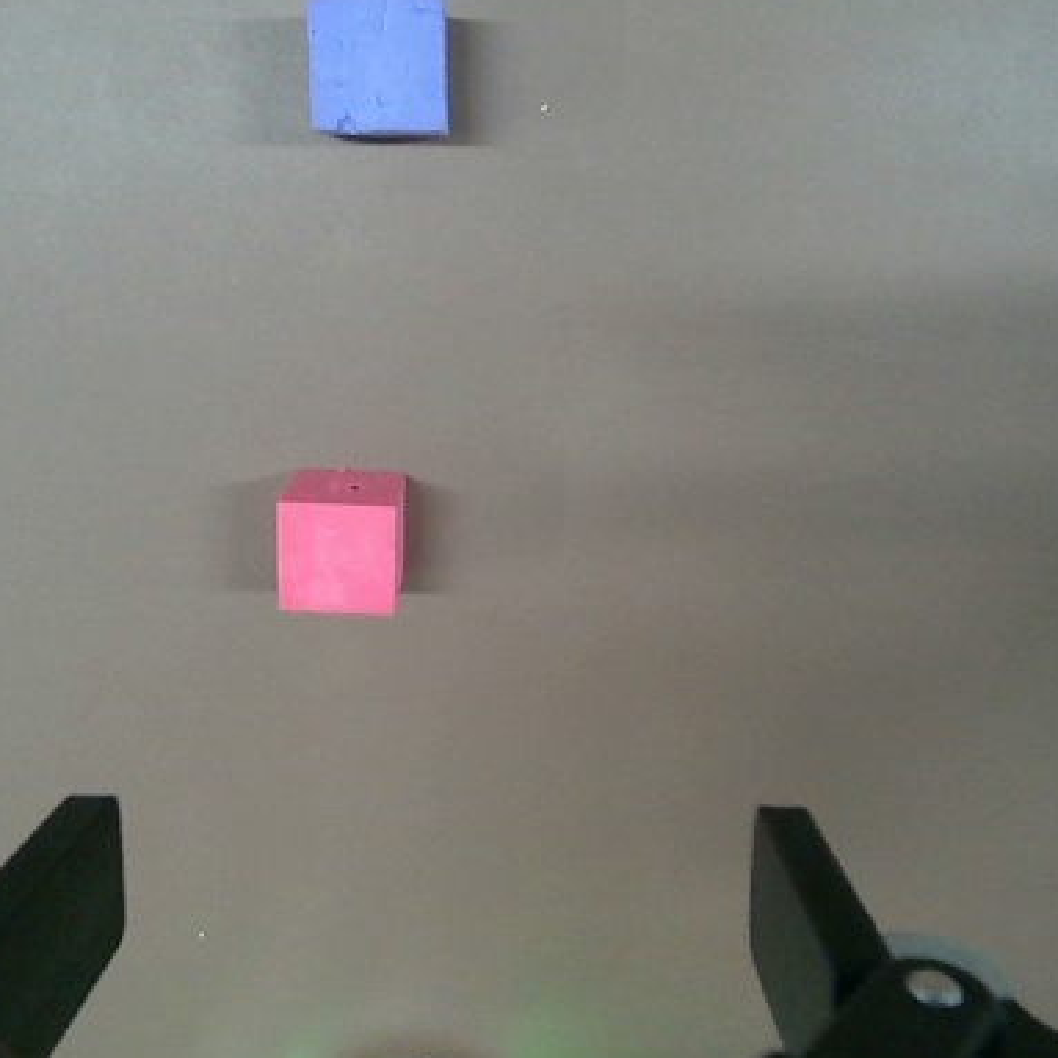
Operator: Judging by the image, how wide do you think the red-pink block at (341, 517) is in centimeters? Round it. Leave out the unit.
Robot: 6
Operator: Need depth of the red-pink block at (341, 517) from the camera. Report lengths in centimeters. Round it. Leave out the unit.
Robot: 54
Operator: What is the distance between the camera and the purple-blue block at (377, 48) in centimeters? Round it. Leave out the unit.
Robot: 48
